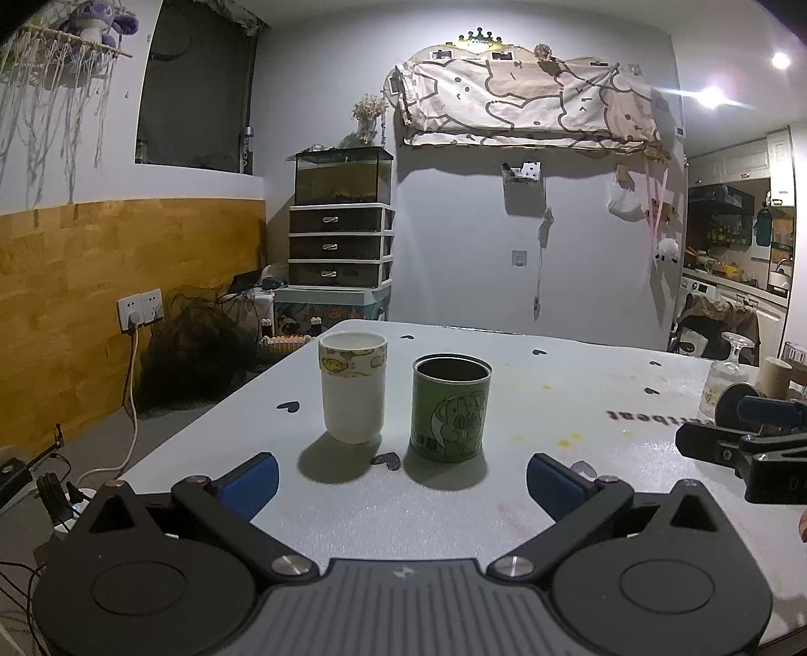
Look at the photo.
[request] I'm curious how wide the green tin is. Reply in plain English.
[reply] Best guess: 6.8 centimeters.
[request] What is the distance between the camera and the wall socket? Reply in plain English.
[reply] 84.2 centimeters, roughly.
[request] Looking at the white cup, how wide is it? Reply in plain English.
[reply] Around 6.0 centimeters, I'd say.
